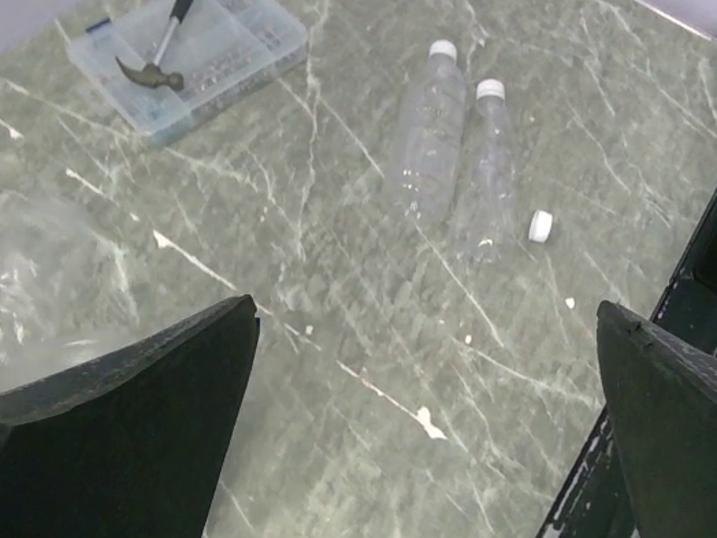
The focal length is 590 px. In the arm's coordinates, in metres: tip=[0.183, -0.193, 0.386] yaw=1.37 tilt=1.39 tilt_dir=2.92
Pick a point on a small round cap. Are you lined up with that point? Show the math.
Small round cap: pixel (541, 219)
Where the gripper would land if it went straight down: (388, 488)
Offset right in the picture ≈ 0.132 m
Offset up in the picture ≈ 0.243 m
Picture right, in the arm's axes = (cos(yaw), sin(yaw)) = (cos(1.37), sin(1.37)) = (0.199, 0.980)
Picture up, in the arm's axes = (-sin(yaw), cos(yaw)) = (-0.980, 0.199)
Move = offset right × picture right + offset up × picture up = 0.132 × (0.199, 0.980) + 0.243 × (-0.980, 0.199) = (-0.212, 0.178) m
Target = tip + move = (0.183, -0.193) + (-0.212, 0.178) = (-0.029, -0.015) m
Distance to move = √((-0.212)² + 0.178²) = 0.277 m
Lined up (within 0.02 m)? 0.277 ≥ 0.02, so no
